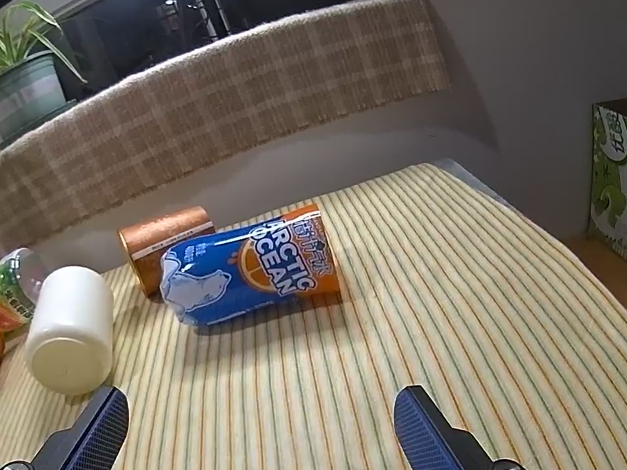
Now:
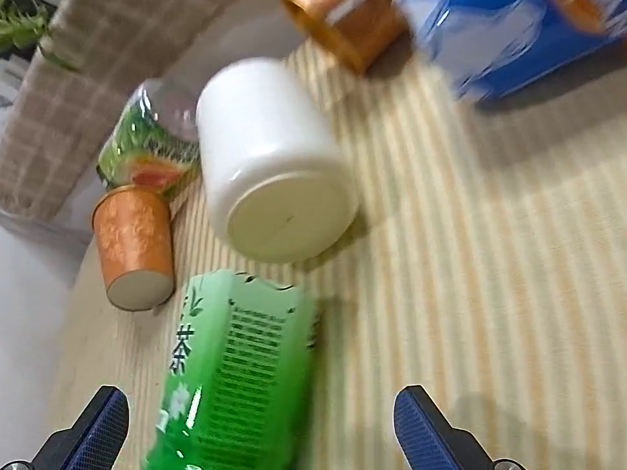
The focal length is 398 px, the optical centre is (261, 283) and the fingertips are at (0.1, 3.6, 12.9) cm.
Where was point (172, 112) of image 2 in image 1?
[29, 278]
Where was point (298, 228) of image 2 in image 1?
[72, 377]
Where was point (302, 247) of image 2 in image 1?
[72, 387]
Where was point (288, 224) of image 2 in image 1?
[67, 373]
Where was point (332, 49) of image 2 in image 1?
[139, 273]
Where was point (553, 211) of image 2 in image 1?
[209, 391]
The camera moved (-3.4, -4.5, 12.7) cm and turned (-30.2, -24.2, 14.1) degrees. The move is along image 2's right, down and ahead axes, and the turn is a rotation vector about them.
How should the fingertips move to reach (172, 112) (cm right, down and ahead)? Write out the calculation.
Match in image 1: (29, 278)
Lens distortion: too large to triangulate
Estimated depth ≈ 29.9 cm
Right of the camera ≈ -7.3 cm
Down from the camera ≈ -14.0 cm
From the fingertips = (right, down, depth) − fingertips = (-7.3, -14.0, 29.9) − (0.1, 3.6, 12.9) = (-7.4, -17.6, 17.0) cm
Would the fingertips close on that exact spot? no
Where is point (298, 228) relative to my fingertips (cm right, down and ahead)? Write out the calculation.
Match in image 1: (72, 377)
Lens distortion: too large to triangulate
Estimated depth ≈ 17.7 cm
Right of the camera = (x − centre x) × depth / focal length = (298 − 261) × 17.7 / 398 = 1.6 cm
Down from the camera = (y − centre y) × depth / focal length = (228 − 283) × 17.7 / 398 = -2.4 cm
From the fingertips = (right, down, depth) − fingertips = (1.6, -2.4, 17.7) − (0.1, 3.6, 12.9) = (1.5, -6.0, 4.8) cm
Would the fingertips close on that exact spot? no
